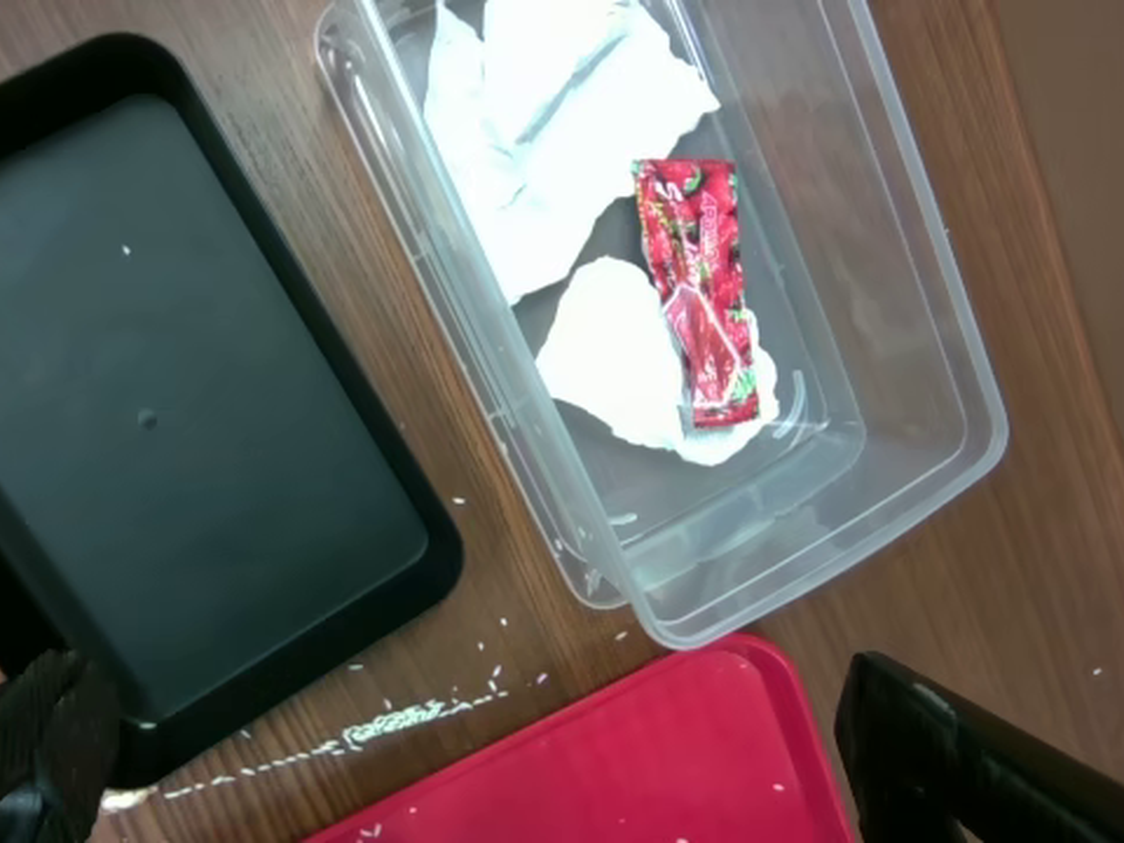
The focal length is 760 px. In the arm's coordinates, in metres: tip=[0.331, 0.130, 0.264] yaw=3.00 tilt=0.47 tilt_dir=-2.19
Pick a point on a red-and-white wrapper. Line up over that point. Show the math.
Red-and-white wrapper: at (703, 291)
Where the gripper would land: (343, 468)
Offset right in the image ≈ 0.173 m
Offset up in the image ≈ 0.088 m
Image right, in the arm's axes = (cos(yaw), sin(yaw)) = (cos(3.00), sin(3.00)) = (-0.990, 0.141)
Image up, in the arm's axes = (-sin(yaw), cos(yaw)) = (-0.141, -0.990)
Move = offset right · image right + offset up · image up = 0.173 · (-0.990, 0.141) + 0.088 · (-0.141, -0.990) = (-0.184, -0.063) m
Goal = tip + move = (0.331, 0.130) + (-0.184, -0.063) = (0.147, 0.067) m
Distance to move = √((-0.184)² + (-0.063)²) = 0.194 m
Lined up before moving (within 0.02 m)? 0.194 ≥ 0.02, so no
